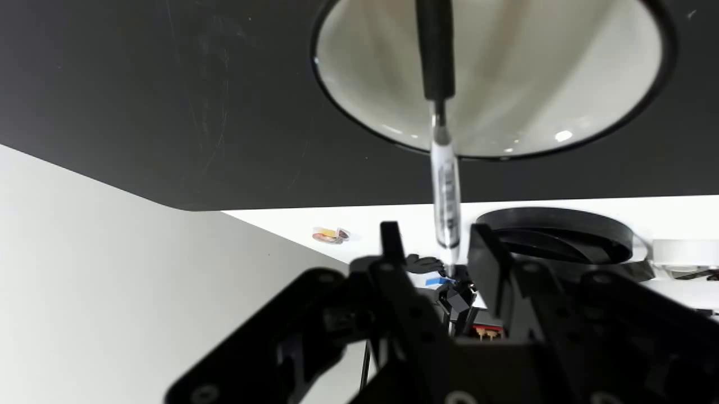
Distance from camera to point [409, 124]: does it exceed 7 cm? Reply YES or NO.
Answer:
YES
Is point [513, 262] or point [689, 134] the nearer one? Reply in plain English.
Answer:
I'd say point [513, 262].
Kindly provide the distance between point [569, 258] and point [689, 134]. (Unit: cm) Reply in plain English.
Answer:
Roughly 26.7 cm.
